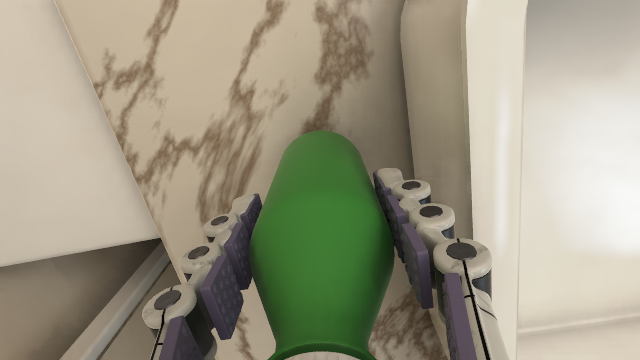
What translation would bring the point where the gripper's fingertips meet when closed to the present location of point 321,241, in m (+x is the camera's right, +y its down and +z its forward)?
(0.001, 0.002, -0.047)

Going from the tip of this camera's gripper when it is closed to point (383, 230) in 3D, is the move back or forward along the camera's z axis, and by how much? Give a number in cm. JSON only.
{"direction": "back", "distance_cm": 3.0}

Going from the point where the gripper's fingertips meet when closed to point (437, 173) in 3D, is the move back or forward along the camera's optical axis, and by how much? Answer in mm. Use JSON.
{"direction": "forward", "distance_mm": 40}

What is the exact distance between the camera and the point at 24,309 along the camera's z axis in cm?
37.9

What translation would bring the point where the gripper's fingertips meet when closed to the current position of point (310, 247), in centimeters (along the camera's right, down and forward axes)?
(-0.3, 0.4, -4.8)

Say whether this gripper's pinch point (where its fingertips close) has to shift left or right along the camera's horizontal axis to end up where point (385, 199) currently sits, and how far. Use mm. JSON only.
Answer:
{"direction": "right", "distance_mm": 29}

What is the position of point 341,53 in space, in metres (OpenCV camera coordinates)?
(0.015, -0.090, 0.224)

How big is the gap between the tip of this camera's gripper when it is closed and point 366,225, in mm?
40

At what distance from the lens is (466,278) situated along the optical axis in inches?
3.12

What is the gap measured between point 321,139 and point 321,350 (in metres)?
0.134

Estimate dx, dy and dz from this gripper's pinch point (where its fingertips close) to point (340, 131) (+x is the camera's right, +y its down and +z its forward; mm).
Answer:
(16, -55, 96)

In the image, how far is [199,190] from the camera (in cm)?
26.4

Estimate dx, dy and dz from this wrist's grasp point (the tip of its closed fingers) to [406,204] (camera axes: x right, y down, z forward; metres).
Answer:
(0.033, -0.008, -0.029)

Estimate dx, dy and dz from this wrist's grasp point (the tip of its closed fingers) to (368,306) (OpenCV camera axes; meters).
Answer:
(0.015, 0.020, -0.054)

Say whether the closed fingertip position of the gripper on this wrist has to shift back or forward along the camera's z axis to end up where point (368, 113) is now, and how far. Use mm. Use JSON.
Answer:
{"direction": "forward", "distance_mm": 91}

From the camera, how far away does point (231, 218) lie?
0.455 feet

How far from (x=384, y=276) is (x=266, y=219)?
47 millimetres

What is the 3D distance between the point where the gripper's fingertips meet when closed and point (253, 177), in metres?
0.124

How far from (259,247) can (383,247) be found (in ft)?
0.147

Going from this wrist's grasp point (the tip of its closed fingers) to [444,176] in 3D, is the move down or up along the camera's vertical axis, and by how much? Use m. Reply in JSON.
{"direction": "up", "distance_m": 0.020}
